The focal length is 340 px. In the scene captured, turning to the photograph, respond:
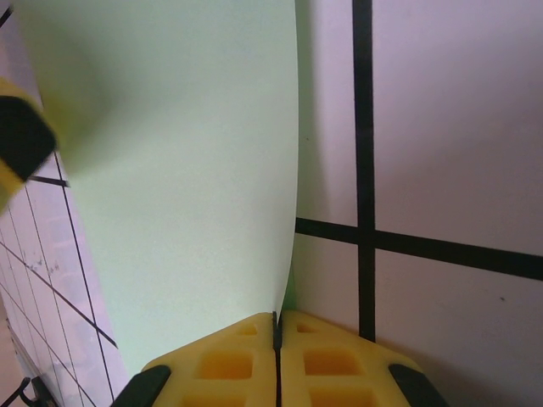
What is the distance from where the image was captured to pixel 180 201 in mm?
113

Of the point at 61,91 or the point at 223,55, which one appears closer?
the point at 223,55

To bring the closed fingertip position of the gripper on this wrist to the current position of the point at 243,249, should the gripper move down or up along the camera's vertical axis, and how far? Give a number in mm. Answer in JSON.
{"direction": "up", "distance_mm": 22}

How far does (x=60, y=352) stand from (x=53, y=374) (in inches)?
4.08

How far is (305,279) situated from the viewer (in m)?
0.085

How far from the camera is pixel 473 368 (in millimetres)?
61

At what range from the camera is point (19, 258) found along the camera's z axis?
0.373 metres

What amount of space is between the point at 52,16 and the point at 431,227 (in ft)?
0.585

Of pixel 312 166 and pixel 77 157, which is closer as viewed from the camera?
pixel 312 166

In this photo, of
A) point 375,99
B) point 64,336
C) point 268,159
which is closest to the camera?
point 375,99

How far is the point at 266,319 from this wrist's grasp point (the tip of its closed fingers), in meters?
0.012

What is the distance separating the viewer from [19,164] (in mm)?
96

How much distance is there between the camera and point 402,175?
0.203ft

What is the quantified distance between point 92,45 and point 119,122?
0.103ft

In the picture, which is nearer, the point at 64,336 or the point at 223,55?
the point at 223,55

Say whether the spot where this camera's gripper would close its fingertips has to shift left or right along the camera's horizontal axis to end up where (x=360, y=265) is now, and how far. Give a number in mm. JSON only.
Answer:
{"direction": "right", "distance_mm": 17}

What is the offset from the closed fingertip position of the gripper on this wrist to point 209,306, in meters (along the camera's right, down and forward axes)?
(-0.024, 0.000, 0.024)

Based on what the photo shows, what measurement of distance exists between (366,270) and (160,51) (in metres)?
0.085

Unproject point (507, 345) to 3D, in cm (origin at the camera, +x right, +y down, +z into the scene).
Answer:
(4.0, 2.4, 5.7)

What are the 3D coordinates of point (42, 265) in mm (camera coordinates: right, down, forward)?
(-206, 53, 299)

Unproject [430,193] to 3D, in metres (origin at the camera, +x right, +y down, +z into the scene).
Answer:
(0.028, -0.002, 0.059)

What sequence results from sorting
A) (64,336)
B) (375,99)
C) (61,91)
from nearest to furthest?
(375,99), (61,91), (64,336)

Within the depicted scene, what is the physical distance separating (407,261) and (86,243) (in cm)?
18.9

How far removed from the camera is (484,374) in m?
0.060

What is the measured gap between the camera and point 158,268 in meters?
0.138

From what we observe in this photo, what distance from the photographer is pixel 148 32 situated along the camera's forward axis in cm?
10.2

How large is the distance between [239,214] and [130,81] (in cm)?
6.4
